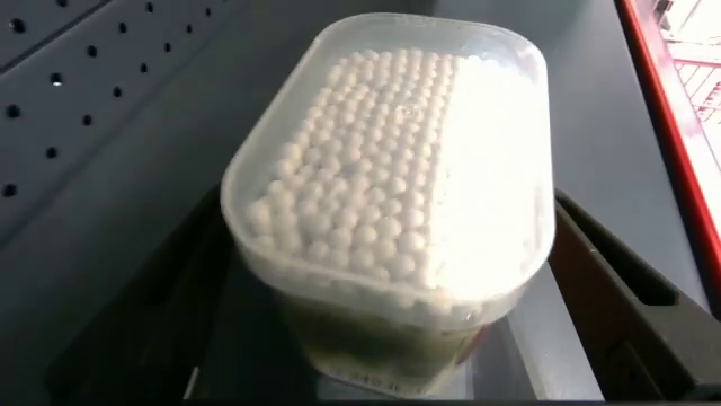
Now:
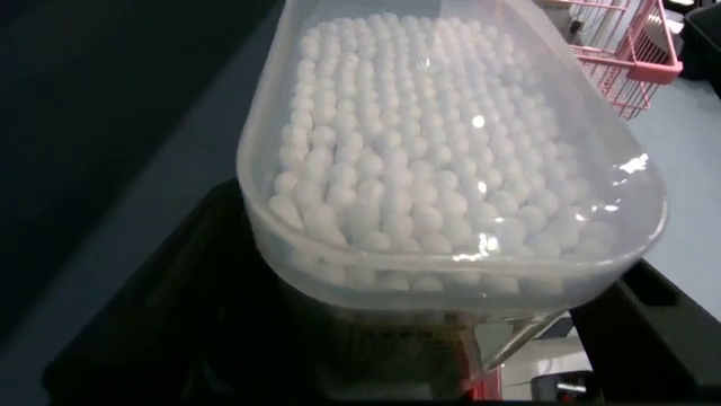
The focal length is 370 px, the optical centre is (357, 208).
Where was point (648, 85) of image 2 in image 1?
out of view
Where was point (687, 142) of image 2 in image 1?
out of view
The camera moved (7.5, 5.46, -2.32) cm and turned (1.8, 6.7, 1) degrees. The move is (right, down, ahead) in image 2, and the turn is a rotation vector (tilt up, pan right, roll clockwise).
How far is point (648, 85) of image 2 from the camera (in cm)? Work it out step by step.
Match in image 1: out of view, so can't triangulate
Estimated depth ≈ 68.8 cm
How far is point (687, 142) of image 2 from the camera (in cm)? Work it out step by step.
Match in image 1: out of view, so can't triangulate
Estimated depth ≈ 157.4 cm
